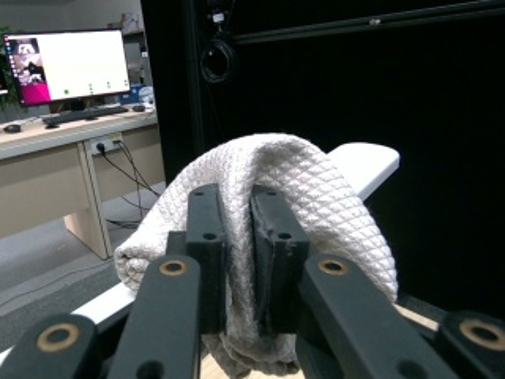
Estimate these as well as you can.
Vertical direction in the photo, the cloth at (273, 160) to the monitor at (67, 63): up.
The cloth at (273, 160) is placed, relative to the monitor, to the right in this shot.
Pushing the monitor to the cloth at (273, 160) moves it, in depth from the camera, closer
